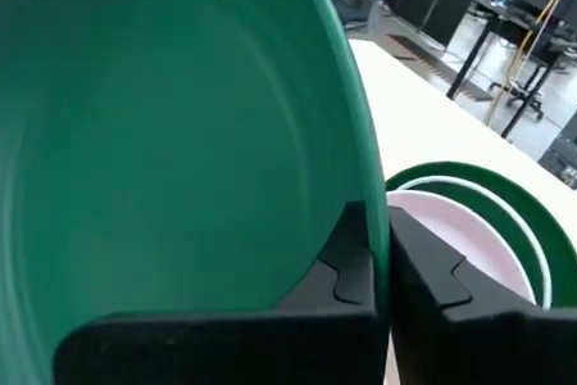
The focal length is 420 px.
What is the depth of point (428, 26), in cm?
507.2
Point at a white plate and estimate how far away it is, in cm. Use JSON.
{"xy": [453, 222], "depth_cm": 38.6}
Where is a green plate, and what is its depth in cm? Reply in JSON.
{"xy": [155, 161], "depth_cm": 15.1}
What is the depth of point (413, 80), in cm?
133.1
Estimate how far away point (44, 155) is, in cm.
16.3
